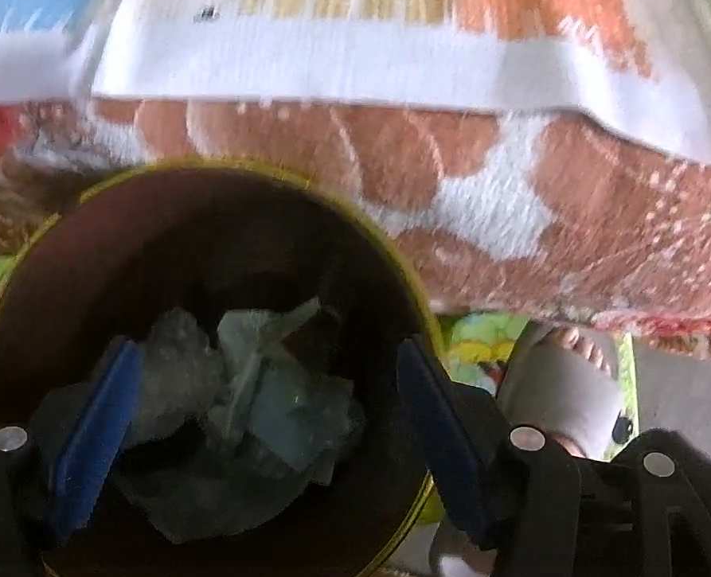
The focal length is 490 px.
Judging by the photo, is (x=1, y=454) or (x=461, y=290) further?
(x=461, y=290)

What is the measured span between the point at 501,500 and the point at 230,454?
34.2 centimetres

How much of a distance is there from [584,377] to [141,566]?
369 millimetres

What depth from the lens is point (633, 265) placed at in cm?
24.2

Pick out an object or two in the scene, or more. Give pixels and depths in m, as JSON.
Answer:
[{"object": "floral quilt", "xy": [631, 230], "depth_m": 0.225}]

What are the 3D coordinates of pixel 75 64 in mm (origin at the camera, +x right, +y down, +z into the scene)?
(-143, -114, 203)

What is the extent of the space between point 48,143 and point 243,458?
0.930ft

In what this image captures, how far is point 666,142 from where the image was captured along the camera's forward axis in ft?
0.64

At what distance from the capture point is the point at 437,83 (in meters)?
0.20

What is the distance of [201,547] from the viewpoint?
0.910ft

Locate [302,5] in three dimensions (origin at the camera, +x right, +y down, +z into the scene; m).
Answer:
(-0.021, -0.132, 0.202)

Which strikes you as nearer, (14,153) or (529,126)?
(529,126)

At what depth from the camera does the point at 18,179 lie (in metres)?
0.27

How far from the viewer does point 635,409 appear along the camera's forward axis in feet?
1.50

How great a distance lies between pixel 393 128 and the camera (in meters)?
0.21

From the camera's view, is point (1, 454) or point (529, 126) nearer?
point (1, 454)

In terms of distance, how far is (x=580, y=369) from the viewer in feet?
1.33

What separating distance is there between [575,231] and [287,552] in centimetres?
24.0
